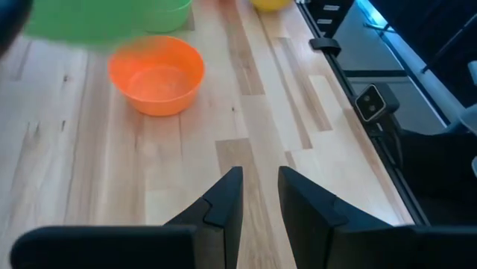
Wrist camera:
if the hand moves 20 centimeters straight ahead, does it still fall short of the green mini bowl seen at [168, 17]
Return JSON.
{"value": true}
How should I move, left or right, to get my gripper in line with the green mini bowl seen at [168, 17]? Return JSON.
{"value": "left"}
